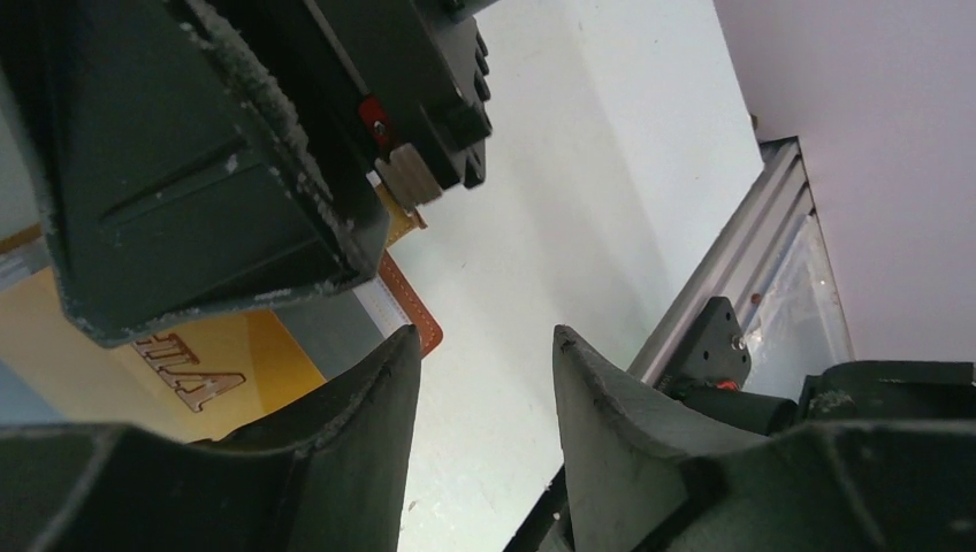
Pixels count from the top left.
In a camera frame with z pointing forward, is the z-offset from the aluminium frame rail at [737, 276] to the gold card at [230, 357] negative or positive? negative
Tap the aluminium frame rail at [737, 276] on its left side, camera view. Does the aluminium frame rail at [737, 276] end up farther or closer, relative to the gold card at [230, 357]? farther
Sweeping the gold card at [230, 357] closer to the aluminium frame rail at [737, 276]: fingers go on which side of the gold card at [230, 357], right or left, in the camera view? left
